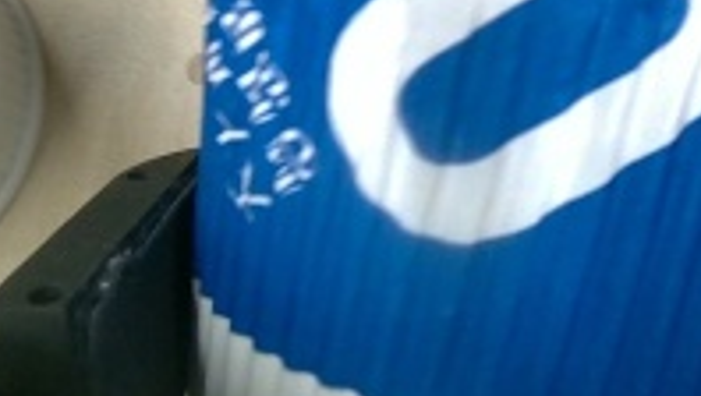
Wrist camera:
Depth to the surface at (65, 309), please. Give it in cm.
6.5 centimeters.
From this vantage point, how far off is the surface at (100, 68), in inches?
6.3 inches.
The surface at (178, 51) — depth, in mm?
159 millimeters.
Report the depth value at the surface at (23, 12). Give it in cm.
15.9 centimeters.
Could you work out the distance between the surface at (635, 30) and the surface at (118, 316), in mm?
49 millimeters.
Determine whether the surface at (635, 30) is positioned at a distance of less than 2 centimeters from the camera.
No.
